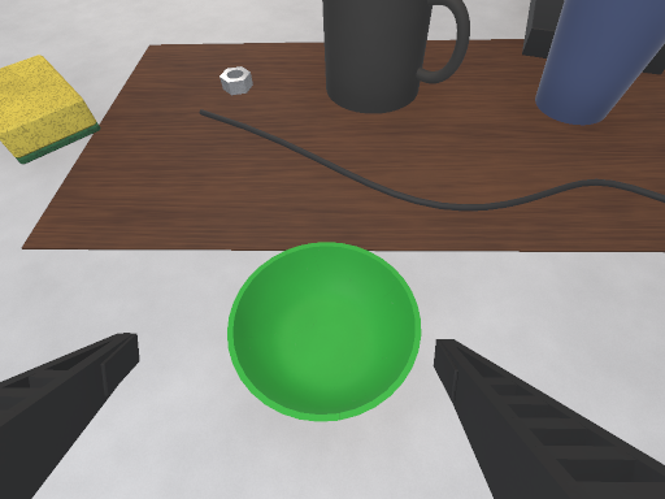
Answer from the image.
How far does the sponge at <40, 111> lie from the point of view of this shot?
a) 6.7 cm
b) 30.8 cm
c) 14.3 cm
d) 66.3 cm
b
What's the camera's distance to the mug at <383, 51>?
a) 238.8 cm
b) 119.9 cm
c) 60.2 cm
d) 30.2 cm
d
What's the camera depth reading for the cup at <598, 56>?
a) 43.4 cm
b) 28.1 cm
b
